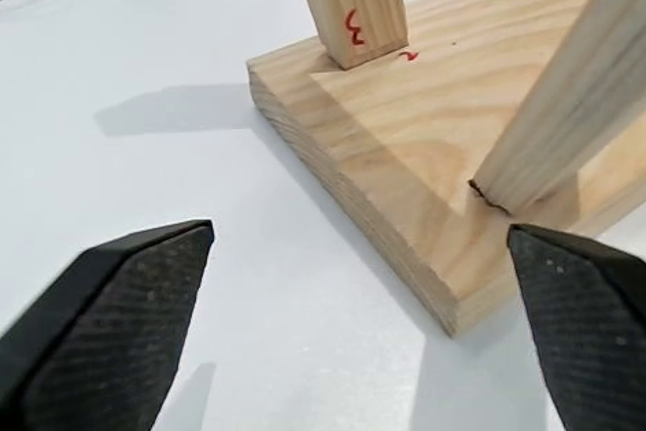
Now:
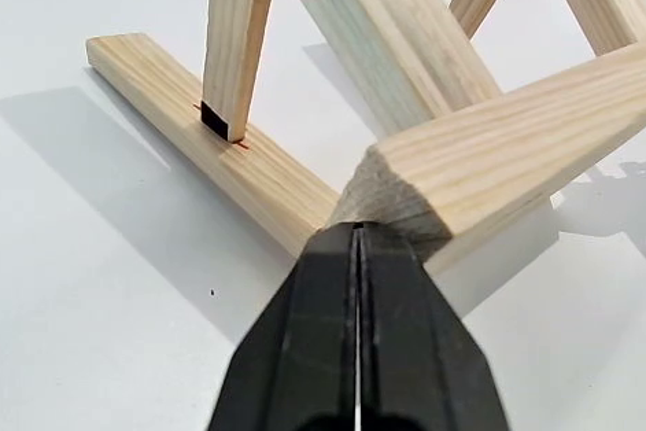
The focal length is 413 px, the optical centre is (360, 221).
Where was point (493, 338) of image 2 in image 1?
out of view
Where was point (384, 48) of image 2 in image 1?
moved
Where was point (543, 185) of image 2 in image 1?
moved
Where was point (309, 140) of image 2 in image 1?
hidden
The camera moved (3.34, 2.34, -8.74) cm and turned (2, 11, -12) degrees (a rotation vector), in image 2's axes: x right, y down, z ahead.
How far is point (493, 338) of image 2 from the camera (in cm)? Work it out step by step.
Same point in image 1: out of view, so can't triangulate
Estimated depth ≈ 23.2 cm
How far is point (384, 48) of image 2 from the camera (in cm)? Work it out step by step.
Same point in image 1: it moved, so can't triangulate
Estimated depth ≈ 11.3 cm
